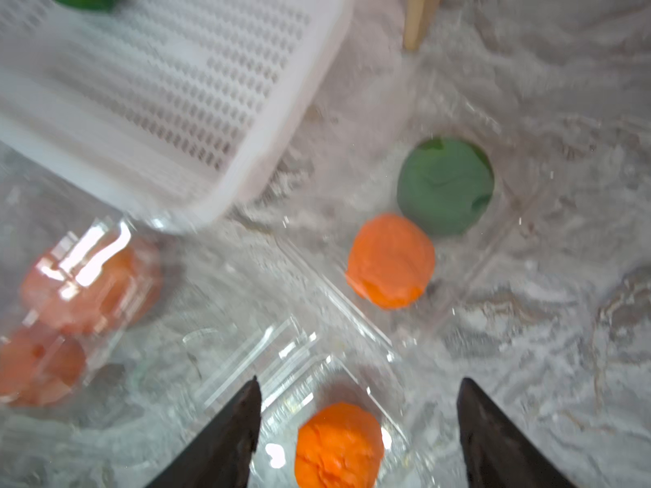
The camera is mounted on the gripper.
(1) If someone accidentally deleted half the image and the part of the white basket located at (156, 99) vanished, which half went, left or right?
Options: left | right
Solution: left
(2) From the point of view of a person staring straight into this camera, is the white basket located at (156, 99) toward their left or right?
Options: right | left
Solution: right
